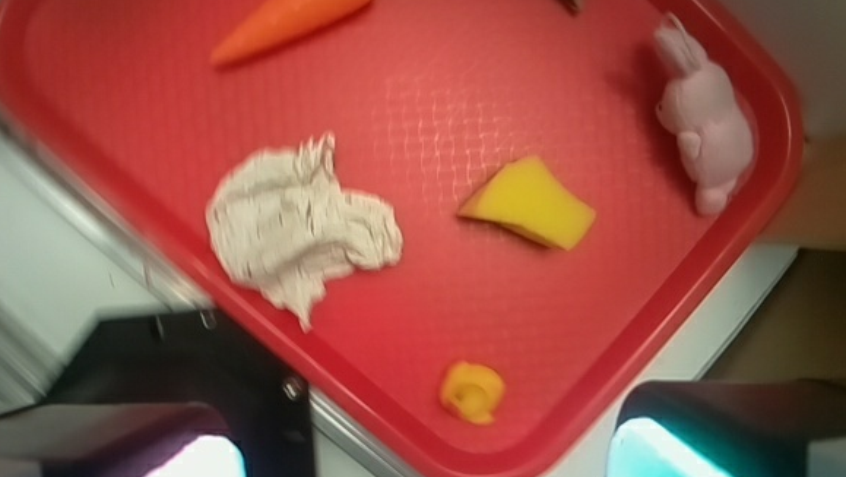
The yellow duck is approximately 3cm in width.
Along the camera's viewing axis, the pink plush animal is 25cm out.
